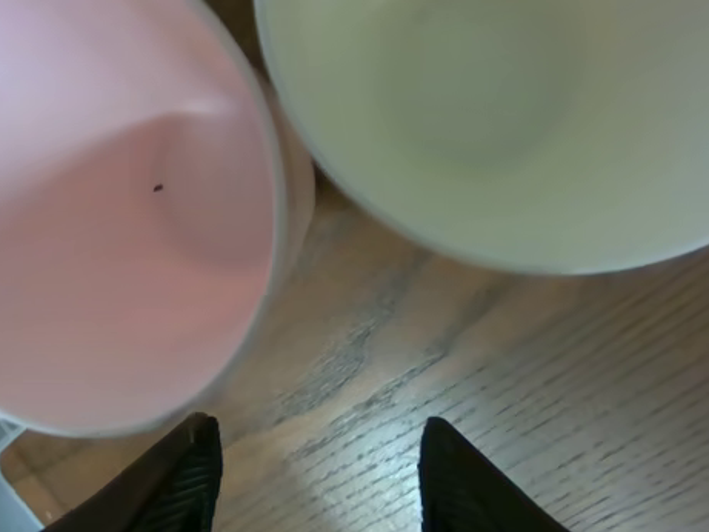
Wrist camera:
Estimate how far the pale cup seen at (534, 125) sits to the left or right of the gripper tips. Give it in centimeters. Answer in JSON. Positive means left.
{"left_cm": -6.1}
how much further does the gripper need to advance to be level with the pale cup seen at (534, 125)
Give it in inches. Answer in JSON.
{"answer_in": 2.8}
